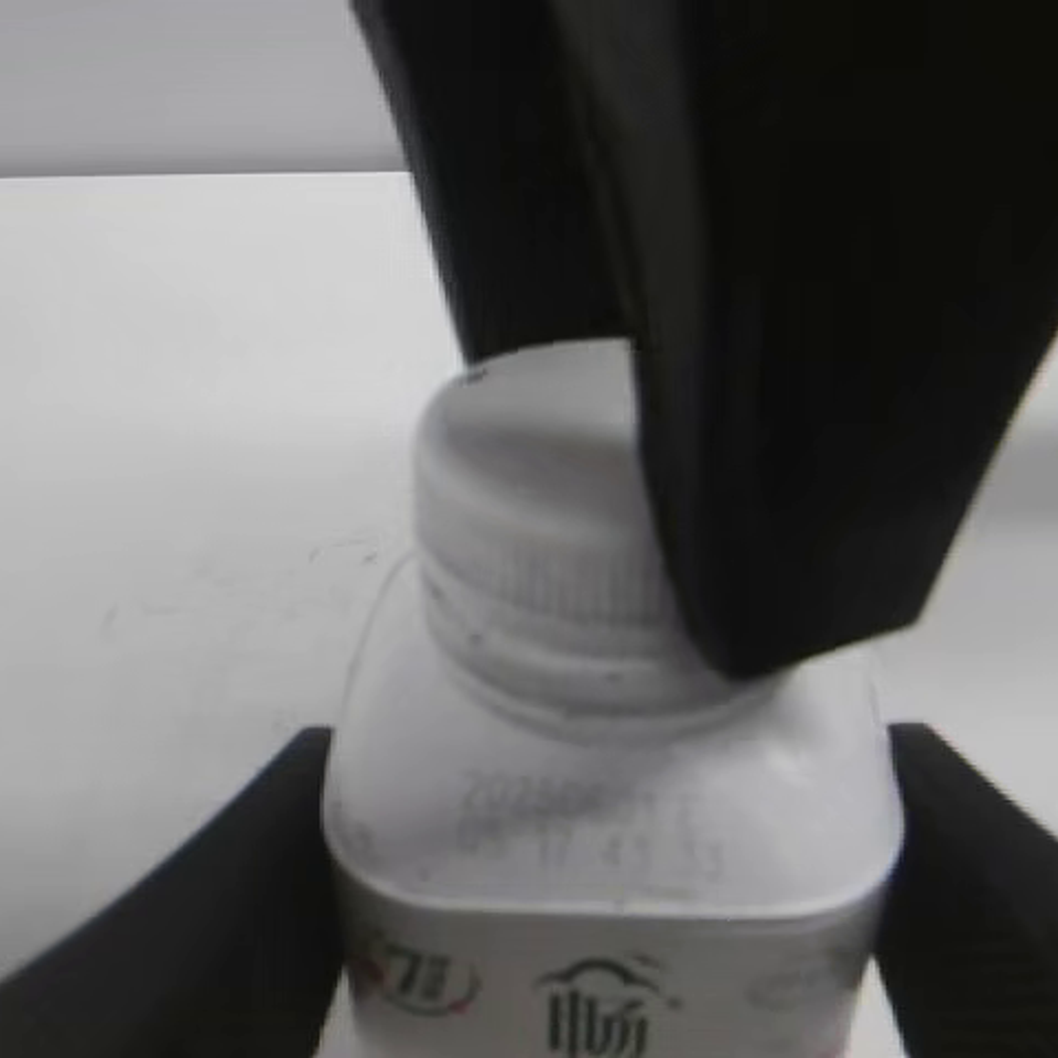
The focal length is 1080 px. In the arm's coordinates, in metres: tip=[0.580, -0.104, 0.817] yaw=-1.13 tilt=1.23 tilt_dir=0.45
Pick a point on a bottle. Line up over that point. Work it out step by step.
Bottle: at (611, 860)
Where the gripper would land: (613, 813)
Gap right in the picture ~ 0.000 m
Gap up in the picture ~ -0.018 m
Picture right, in the arm's axes = (cos(yaw), sin(yaw)) = (cos(-1.13), sin(-1.13)) = (0.427, -0.904)
Picture up, in the arm's axes = (-sin(yaw), cos(yaw)) = (0.904, 0.427)
Move = gap right * picture right + gap up * picture up = 0.000 * (0.427, -0.904) + (-0.018) * (0.904, 0.427) = (-0.016, -0.008) m
Goal = tip + move = (0.580, -0.104) + (-0.016, -0.008) = (0.564, -0.112) m
Length of the move = sqrt((-0.016)**2 + (-0.008)**2) = 0.018 m
Lined up before moving (within 0.02 m)? 0.018 < 0.02, so yes
